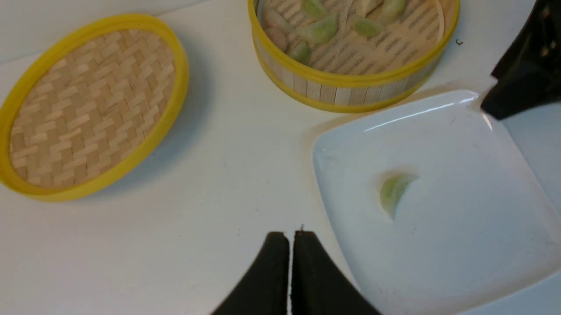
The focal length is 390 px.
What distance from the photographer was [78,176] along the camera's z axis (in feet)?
1.438

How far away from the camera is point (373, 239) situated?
0.442 meters

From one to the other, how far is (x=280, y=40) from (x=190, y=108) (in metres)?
0.146

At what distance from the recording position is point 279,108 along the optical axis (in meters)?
0.513

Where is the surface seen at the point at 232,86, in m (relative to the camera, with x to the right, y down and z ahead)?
(-0.067, -0.101, 0.528)

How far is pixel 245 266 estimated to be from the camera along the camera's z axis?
43.7cm

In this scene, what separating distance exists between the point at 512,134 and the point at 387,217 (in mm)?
195

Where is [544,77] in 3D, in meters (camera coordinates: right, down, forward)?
(0.198, -0.065, 0.300)

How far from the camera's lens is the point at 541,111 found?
1.646 ft

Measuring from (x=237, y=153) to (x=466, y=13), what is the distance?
38.2 cm

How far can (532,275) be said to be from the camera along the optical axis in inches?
16.58

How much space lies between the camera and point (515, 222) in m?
0.446

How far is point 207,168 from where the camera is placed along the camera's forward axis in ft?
1.585

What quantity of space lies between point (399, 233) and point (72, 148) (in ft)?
1.298

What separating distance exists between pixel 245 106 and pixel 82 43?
24.5cm

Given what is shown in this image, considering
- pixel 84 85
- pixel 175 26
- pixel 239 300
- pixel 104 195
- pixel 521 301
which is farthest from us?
pixel 175 26

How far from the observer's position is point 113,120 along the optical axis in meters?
0.483

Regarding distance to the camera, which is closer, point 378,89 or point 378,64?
point 378,89

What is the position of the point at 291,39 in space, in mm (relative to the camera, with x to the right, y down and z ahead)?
(11, -159, 513)

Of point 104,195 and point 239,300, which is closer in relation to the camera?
point 239,300

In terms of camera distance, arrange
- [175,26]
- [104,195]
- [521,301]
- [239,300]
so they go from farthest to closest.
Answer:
[175,26]
[104,195]
[521,301]
[239,300]

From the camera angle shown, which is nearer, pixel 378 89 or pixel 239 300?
pixel 239 300

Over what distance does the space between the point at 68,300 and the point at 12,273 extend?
77 millimetres
